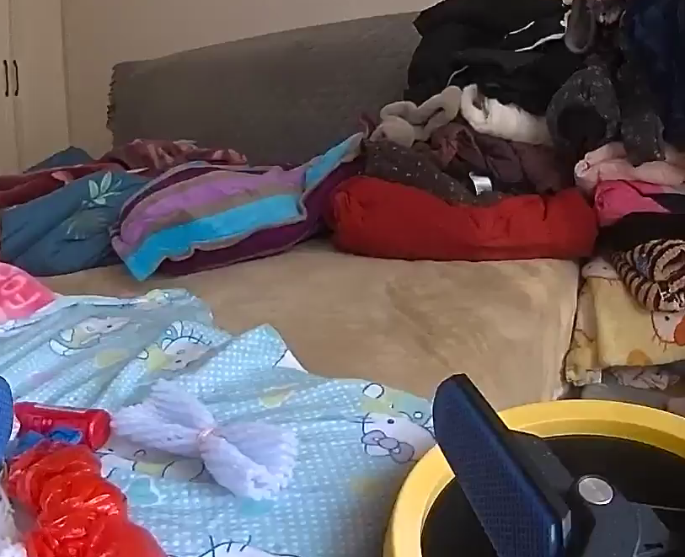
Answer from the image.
pixel (108,77) observed depth (m) = 2.51
the bow at (207,436) depth estimate (m) = 0.33
the bow at (207,436) / the yellow-rimmed black bin at (406,534) distance (m) = 0.15
